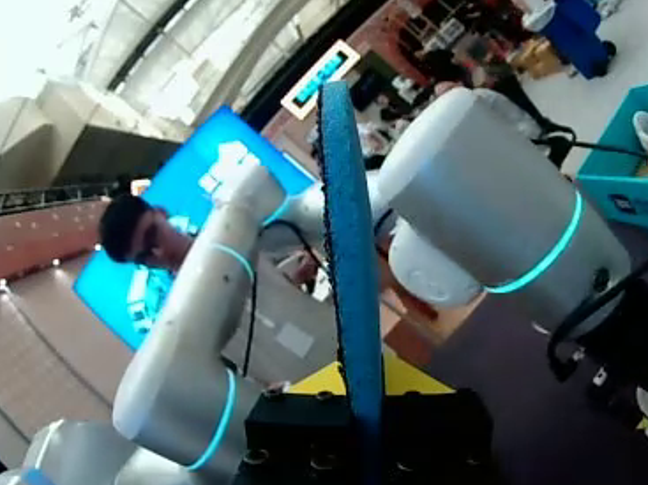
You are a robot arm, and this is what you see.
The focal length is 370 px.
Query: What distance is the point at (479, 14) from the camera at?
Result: 519.7 centimeters
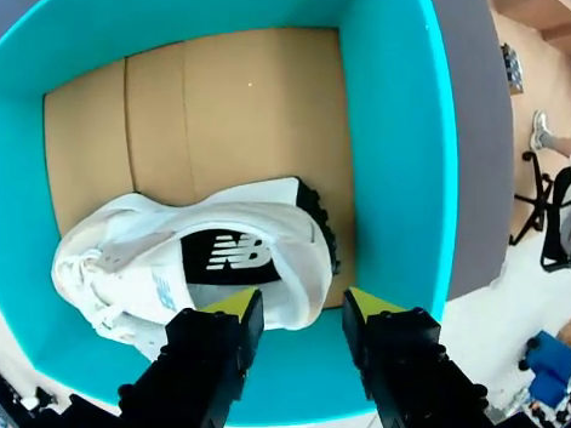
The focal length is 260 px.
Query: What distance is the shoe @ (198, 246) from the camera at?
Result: 19.8 centimeters
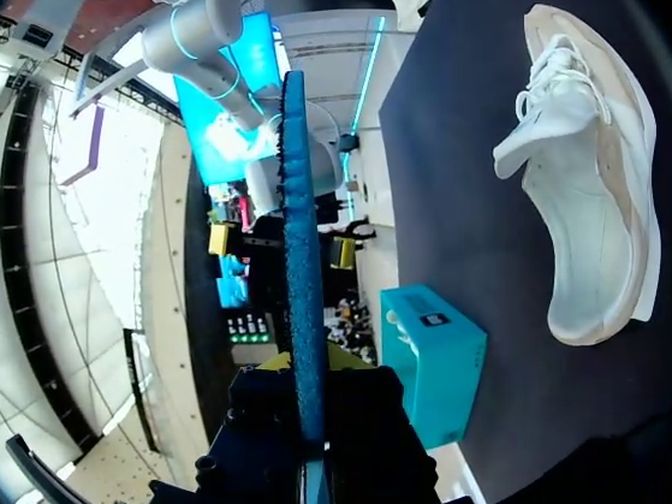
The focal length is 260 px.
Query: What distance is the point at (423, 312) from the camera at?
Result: 53.1 centimeters
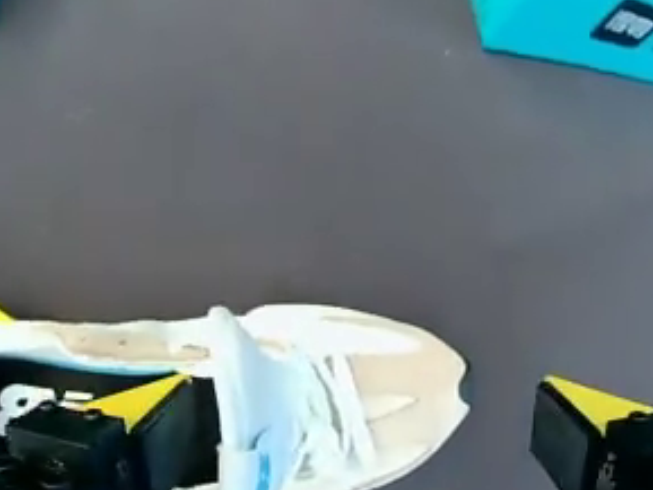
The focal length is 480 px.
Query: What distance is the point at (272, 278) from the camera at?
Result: 27.7 centimeters
